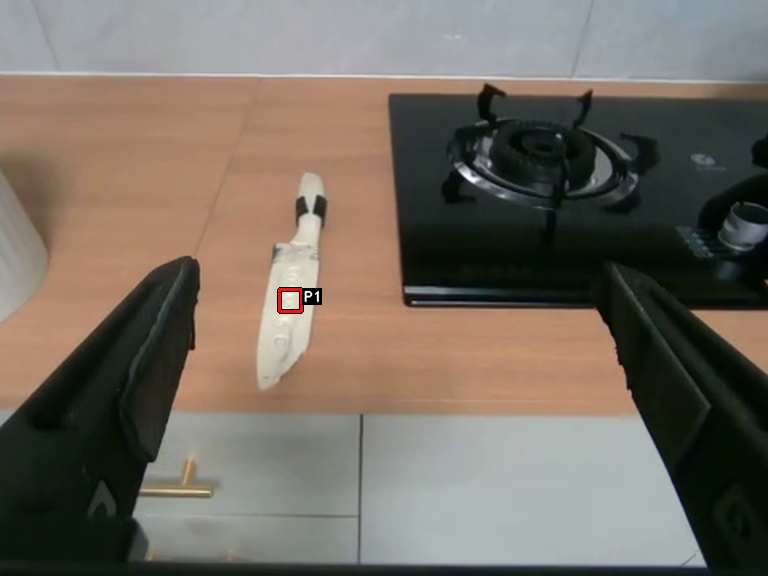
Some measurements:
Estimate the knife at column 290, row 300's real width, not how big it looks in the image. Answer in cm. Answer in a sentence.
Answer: A gripper closing on the knife at column 290, row 300 needs an opening of about 3.9 centimetres.
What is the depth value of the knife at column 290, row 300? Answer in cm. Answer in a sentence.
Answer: The distance from the camera to the knife at column 290, row 300 is 41.0 centimetres.
